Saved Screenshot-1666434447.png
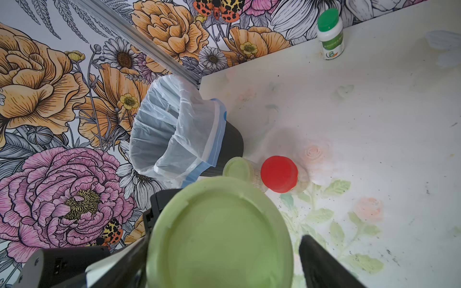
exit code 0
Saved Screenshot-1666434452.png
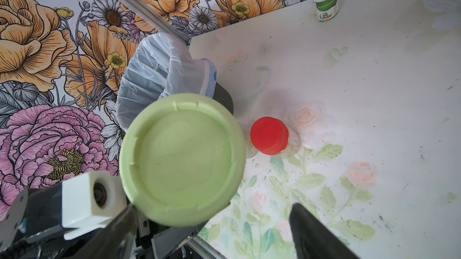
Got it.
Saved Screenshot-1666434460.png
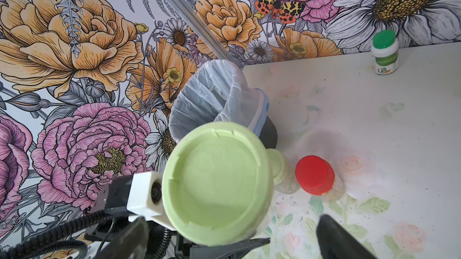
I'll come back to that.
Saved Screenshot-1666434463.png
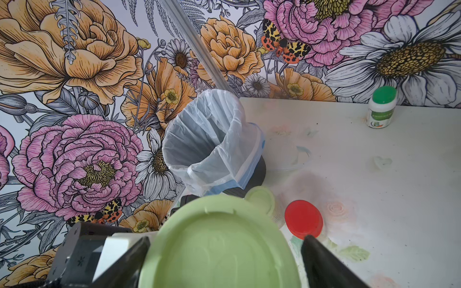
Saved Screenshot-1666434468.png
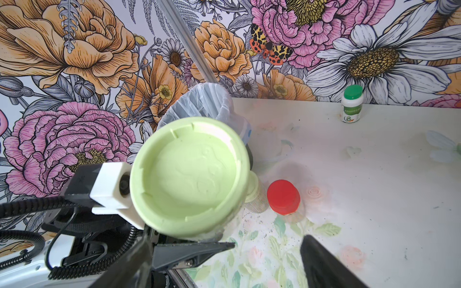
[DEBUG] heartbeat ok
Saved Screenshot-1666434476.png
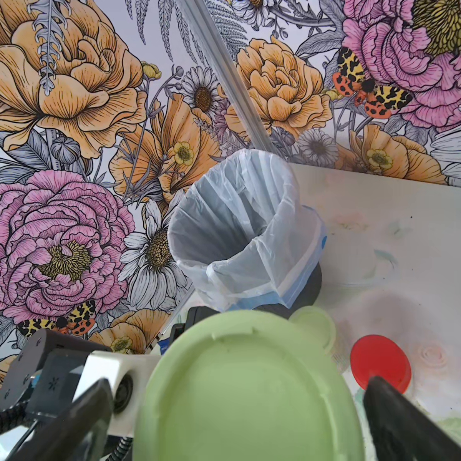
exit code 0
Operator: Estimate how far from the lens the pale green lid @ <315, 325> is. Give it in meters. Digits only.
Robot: 0.393
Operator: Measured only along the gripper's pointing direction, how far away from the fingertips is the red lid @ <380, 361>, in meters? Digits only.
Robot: 0.172
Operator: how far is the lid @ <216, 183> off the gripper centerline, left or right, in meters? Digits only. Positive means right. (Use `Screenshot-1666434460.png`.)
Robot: -0.011
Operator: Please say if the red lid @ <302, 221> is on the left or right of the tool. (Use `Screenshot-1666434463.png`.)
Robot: right
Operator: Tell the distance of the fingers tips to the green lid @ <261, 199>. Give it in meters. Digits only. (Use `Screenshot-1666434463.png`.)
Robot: 0.303
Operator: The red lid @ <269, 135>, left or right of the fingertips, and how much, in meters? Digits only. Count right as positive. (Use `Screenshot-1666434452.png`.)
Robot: 0.107
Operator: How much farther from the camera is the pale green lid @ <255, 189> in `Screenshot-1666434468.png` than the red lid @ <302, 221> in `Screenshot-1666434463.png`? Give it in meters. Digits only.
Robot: 0.073
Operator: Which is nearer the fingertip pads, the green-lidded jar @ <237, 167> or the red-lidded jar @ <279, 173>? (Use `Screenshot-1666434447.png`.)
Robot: red-lidded jar
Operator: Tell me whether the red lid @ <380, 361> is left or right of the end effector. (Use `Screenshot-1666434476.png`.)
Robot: right
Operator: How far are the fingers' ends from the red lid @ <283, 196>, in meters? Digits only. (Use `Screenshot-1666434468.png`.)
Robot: 0.295
